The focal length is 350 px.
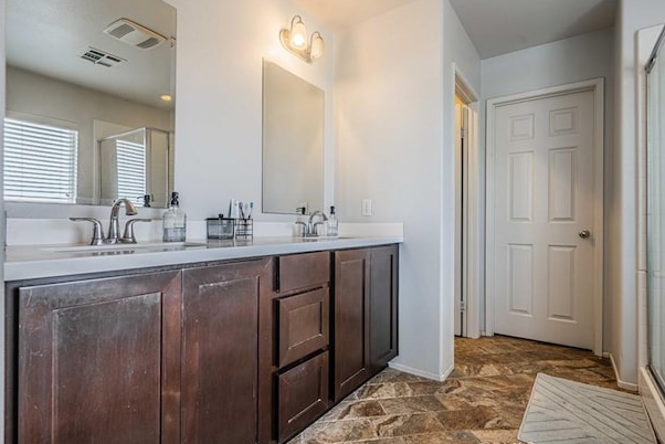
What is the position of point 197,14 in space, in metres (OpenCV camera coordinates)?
(-0.66, -1.01, 1.69)

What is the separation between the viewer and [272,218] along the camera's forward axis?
7.06ft

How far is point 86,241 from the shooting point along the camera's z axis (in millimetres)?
1315

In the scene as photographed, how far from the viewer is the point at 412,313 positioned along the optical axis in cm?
227

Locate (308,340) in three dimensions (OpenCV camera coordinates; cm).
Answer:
(-10, 51, 151)

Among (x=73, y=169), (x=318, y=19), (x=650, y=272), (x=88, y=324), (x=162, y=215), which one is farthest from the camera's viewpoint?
(x=318, y=19)

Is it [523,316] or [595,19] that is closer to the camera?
[595,19]

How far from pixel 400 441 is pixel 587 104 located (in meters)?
2.78

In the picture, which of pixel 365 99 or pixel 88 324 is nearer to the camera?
pixel 88 324

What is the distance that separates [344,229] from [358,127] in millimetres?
750

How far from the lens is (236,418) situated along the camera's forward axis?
3.84 feet

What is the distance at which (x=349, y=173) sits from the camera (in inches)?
101

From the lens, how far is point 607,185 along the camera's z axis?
8.48ft

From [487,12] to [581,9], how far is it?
0.62 metres

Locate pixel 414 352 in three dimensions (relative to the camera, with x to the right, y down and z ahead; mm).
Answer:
(535, 851, 2256)

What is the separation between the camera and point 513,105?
118 inches

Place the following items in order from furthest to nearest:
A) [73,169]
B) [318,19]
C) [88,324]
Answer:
[318,19] > [73,169] > [88,324]

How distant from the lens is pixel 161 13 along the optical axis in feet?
5.11

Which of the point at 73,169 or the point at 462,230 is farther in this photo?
the point at 462,230

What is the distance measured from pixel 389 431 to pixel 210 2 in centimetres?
226

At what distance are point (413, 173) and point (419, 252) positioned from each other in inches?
20.1

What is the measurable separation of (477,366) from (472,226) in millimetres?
1147

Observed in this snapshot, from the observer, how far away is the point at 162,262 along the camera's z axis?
0.95 metres
